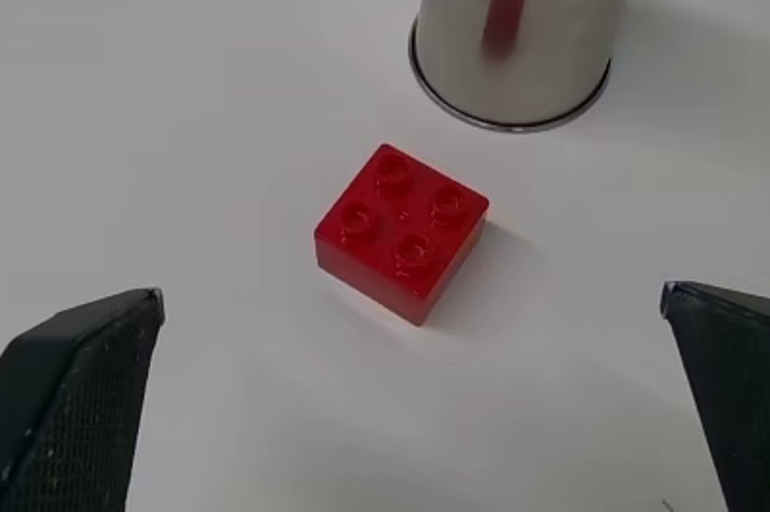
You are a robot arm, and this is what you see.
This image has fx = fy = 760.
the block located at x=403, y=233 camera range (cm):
18.3
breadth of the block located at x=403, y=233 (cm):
3.4
